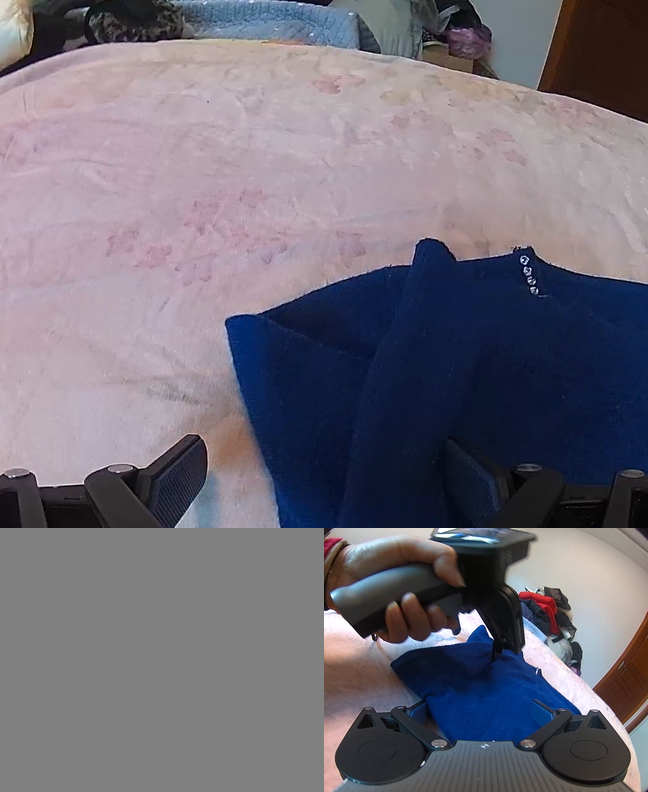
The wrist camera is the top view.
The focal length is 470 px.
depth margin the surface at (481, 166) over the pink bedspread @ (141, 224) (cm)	10
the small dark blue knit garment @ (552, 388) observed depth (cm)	18
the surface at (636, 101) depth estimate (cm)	199
